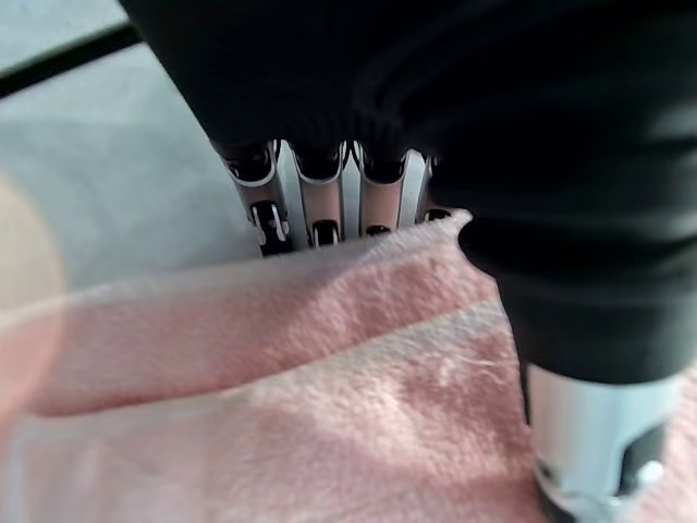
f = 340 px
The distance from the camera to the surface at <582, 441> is 0.074 metres.
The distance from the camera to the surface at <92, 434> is 0.115 metres.
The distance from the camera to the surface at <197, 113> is 0.072 metres.
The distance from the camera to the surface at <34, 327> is 0.124 metres.
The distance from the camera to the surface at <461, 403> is 0.100 metres.
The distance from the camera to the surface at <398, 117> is 0.061 metres.
